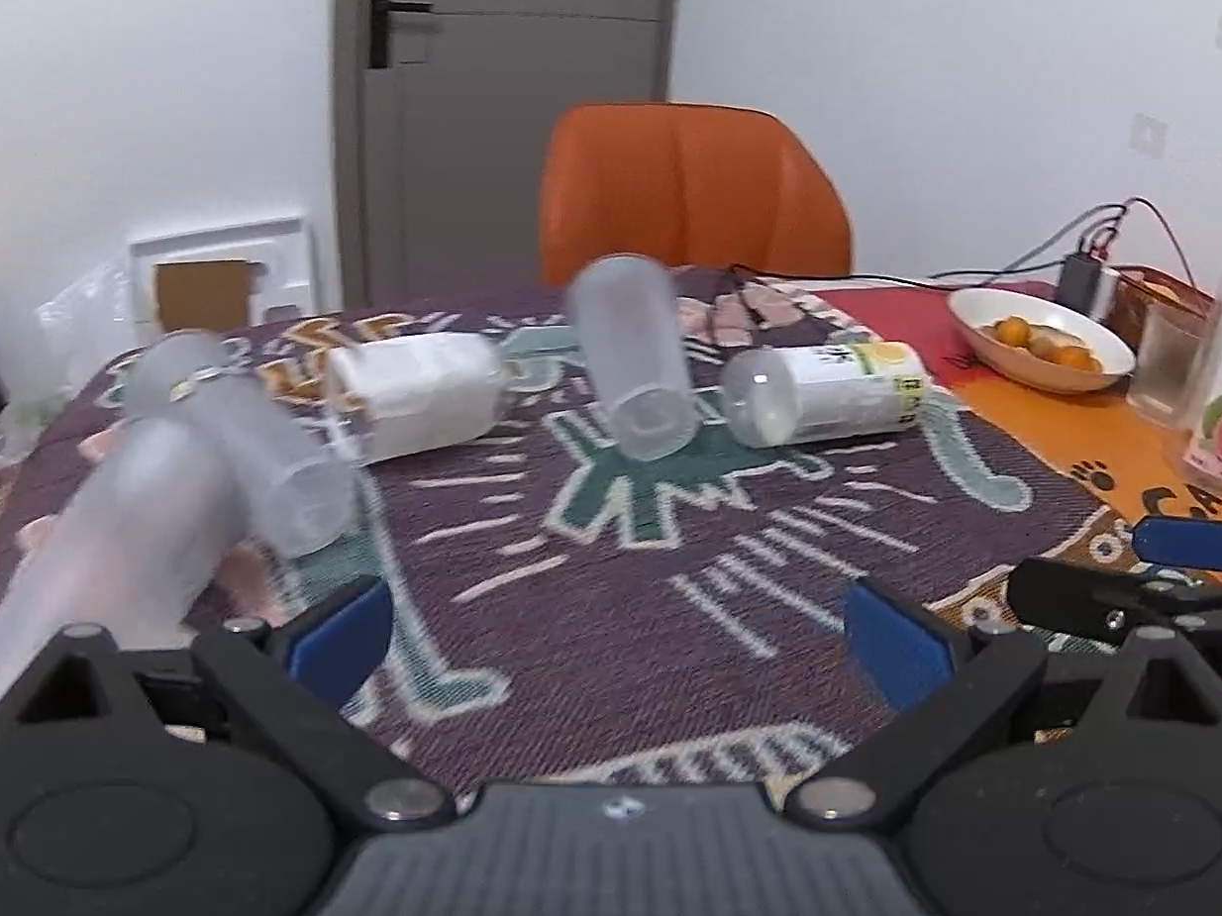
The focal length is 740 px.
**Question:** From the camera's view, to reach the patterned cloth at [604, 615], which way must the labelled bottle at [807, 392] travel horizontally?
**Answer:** left

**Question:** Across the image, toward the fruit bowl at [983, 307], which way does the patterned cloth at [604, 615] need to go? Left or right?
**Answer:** right

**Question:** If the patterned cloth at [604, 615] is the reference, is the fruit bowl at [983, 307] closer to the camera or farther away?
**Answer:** farther

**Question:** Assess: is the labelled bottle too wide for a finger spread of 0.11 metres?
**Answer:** nope

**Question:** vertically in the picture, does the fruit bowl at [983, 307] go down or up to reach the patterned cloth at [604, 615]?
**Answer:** down

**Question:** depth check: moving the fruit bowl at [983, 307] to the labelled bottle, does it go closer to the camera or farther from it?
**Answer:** closer

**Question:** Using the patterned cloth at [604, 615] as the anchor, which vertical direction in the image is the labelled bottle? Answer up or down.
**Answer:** up

